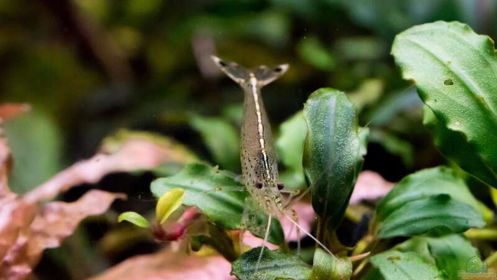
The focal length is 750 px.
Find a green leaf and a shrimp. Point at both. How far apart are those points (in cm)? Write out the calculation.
Green leaf: at (332, 153), depth ≈ 12.2 cm
Shrimp: at (260, 147), depth ≈ 13.1 cm
Difference in the image plane ≈ 1.2 cm
Depth difference = 13.1 - 12.2 = 0.9 cm
Total distance = √(difference in the image plane² + depth difference²) = √(1.2² + 0.9²) = 1.5 cm
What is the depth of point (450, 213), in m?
0.127
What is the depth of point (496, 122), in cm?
12.2
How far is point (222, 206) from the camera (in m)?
0.125
